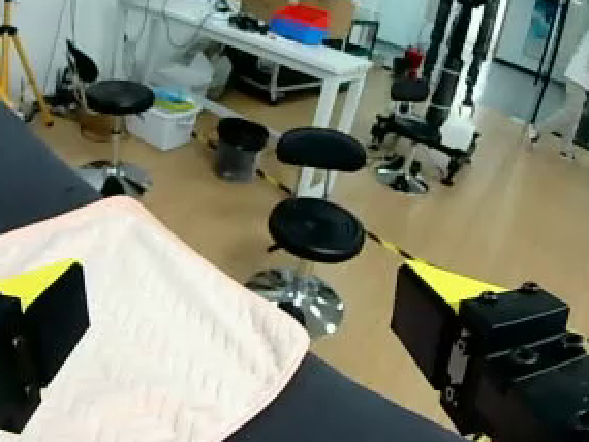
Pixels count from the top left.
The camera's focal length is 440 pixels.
What's the depth of the spot at pixel (195,426) in this frame (meters)? Answer in a sentence. Answer: The estimated depth of the spot at pixel (195,426) from the camera is 0.33 meters.
please estimate depth for the spot at pixel (313,275)
Use meters. Answer in a sentence. Answer: The range from the camera to the spot at pixel (313,275) is 1.58 meters.
Which object, the spot at pixel (174,246) or the spot at pixel (133,19), has more distance to the camera? Answer in a sentence. Answer: Of the spot at pixel (174,246) and the spot at pixel (133,19), the one with the larger depth is the spot at pixel (133,19).
Judging from the image, how far is the spot at pixel (174,246) from the spot at pixel (313,275) (meters)? Answer in a sentence. Answer: The distance of the spot at pixel (174,246) from the spot at pixel (313,275) is about 1.11 meters.
Which is more close to camera, the spot at pixel (418,401) or the spot at pixel (422,48)? Answer in a sentence. Answer: Of the two, the spot at pixel (418,401) and the spot at pixel (422,48), the one nearest the camera is the spot at pixel (418,401).
Report the depth value at the spot at pixel (209,149). Use meters. Answer in a sentence. Answer: The distance from the camera to the spot at pixel (209,149) is 2.29 meters.
Calculate the distance from the spot at pixel (422,48) to the spot at pixel (209,149). Use meters. Answer in a sentence. Answer: A straight line from the spot at pixel (422,48) to the spot at pixel (209,149) would be 3.33 meters long.
